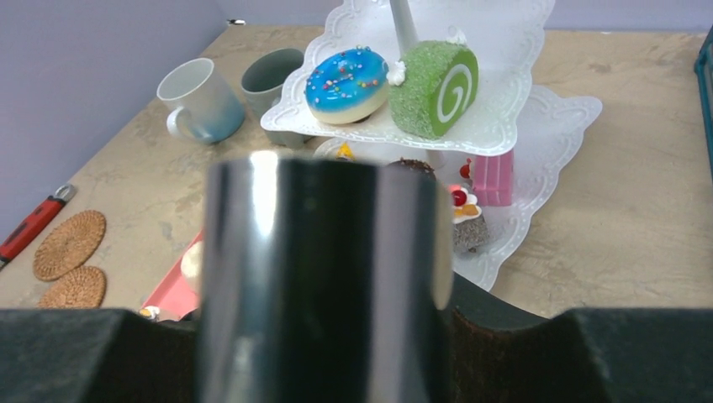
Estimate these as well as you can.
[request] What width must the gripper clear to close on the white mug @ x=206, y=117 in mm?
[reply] 100
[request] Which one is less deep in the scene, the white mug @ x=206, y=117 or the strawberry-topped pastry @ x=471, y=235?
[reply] strawberry-topped pastry
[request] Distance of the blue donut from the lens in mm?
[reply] 258
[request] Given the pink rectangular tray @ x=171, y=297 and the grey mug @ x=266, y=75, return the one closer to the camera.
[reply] pink rectangular tray
